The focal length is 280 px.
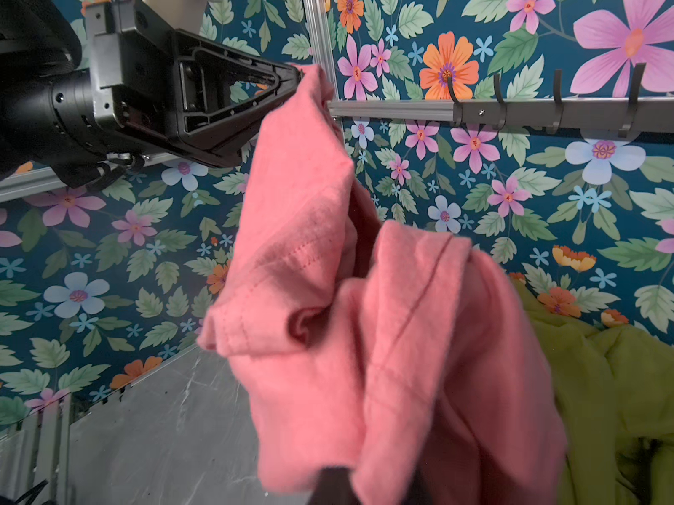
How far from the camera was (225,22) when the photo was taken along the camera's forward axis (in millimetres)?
591

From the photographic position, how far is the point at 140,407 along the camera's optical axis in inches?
23.36

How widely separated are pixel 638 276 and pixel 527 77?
1.010 ft

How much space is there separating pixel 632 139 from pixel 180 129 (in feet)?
1.569

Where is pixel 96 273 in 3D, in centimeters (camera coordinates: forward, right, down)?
(61.6, -47.5, 3.8)

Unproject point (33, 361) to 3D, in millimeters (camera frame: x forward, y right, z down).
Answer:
(605, -572, 193)

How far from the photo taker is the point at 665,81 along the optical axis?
0.870 feet

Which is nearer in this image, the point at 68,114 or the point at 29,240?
the point at 68,114

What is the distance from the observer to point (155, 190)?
62.7cm

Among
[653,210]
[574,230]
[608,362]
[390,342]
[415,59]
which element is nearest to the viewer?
[390,342]

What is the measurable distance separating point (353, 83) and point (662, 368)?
2.400 ft

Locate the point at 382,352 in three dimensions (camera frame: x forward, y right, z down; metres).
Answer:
(0.072, 0.012, 0.024)

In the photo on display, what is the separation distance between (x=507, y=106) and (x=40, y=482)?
90.9 centimetres

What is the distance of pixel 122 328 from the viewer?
0.676 metres

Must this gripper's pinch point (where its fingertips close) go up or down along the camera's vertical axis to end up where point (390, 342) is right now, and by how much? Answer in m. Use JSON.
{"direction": "up", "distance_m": 0.026}

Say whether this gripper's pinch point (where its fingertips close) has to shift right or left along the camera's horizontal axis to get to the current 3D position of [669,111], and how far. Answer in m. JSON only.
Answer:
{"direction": "right", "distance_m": 0.331}

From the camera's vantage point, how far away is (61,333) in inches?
24.23

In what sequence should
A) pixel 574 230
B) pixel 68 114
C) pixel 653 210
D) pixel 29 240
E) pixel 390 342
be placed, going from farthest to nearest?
1. pixel 29 240
2. pixel 574 230
3. pixel 653 210
4. pixel 68 114
5. pixel 390 342

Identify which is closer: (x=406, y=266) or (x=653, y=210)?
(x=406, y=266)

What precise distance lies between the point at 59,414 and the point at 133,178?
1.504ft

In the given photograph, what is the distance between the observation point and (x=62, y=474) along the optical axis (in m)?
0.518

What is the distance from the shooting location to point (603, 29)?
28.9cm

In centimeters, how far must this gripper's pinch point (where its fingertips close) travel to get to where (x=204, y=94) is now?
19.8

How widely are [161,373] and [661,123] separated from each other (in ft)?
2.926

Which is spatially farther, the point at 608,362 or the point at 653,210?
the point at 608,362

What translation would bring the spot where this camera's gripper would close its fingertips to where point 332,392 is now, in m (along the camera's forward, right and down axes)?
(-0.021, -0.010, -0.014)

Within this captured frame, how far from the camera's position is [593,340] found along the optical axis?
0.375m
